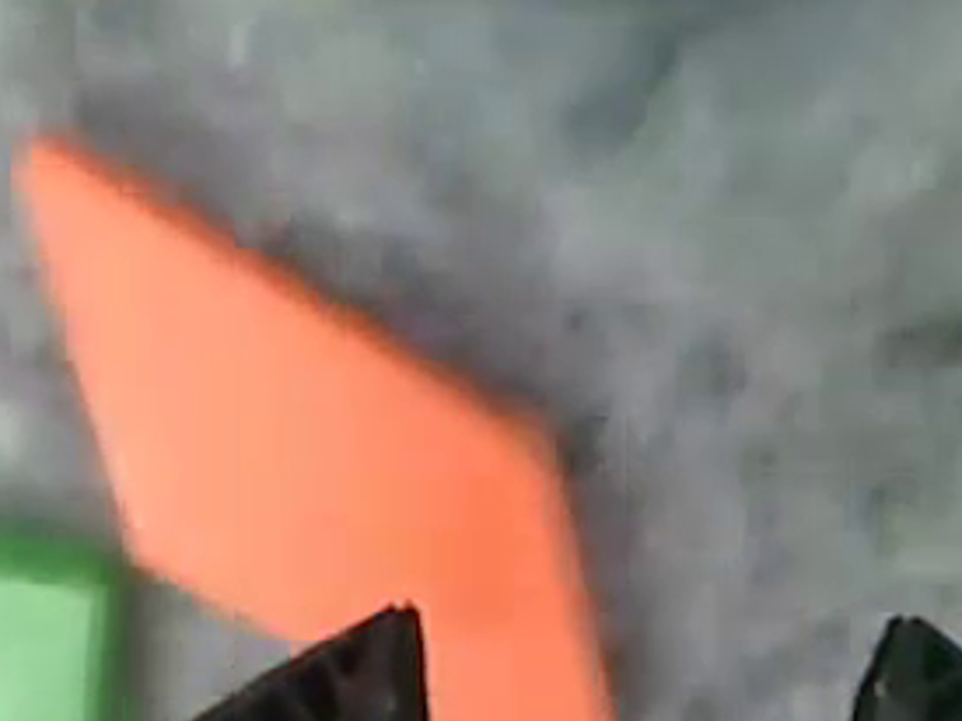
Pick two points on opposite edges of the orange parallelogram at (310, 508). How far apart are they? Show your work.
Real size ≈ 2.6 cm
Opposite edges: (245, 617), (407, 347)
Apparent size = √((407 - 245)² + (617 - 347)²) = 315 px
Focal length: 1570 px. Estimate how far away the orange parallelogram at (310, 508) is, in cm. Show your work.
Distance from the camera = focal length · real size / apparent size = 1570 · 2.6 / 315 = 13.0 cm
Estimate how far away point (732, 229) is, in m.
0.13
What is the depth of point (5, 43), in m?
0.12
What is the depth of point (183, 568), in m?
0.13
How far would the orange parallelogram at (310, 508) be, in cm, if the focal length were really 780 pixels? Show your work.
Distance from the camera = focal length · real size / apparent size = 780 · 2.6 / 315 = 6.4 cm
